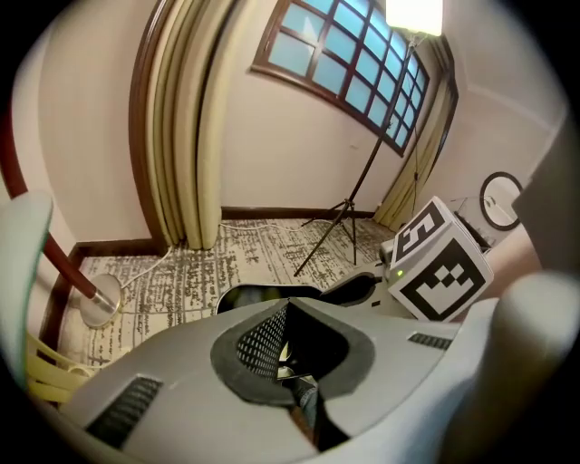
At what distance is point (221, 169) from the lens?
71.7cm

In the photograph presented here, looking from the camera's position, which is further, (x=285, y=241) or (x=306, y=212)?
(x=306, y=212)

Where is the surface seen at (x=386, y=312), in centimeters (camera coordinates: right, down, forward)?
(8.9, 7.3, 9.4)

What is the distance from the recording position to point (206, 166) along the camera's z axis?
0.445 m

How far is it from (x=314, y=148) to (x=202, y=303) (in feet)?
3.593

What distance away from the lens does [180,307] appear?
1.440ft

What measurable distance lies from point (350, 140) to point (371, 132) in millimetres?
255

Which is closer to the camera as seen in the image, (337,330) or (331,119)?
(337,330)

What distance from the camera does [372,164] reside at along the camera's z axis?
116.2cm

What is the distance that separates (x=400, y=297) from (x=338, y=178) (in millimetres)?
1200

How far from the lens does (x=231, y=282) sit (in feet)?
1.996

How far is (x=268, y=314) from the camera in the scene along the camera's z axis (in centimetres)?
8.3

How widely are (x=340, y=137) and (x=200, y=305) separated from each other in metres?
1.314

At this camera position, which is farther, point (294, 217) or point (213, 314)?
point (294, 217)

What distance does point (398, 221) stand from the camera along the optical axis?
1657mm

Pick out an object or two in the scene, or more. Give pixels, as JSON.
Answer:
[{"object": "paned window", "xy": [344, 55]}, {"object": "tripod", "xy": [346, 211]}]

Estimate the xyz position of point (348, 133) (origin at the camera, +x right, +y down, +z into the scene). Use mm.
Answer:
(471, -728, 853)

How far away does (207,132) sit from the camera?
1.217 feet
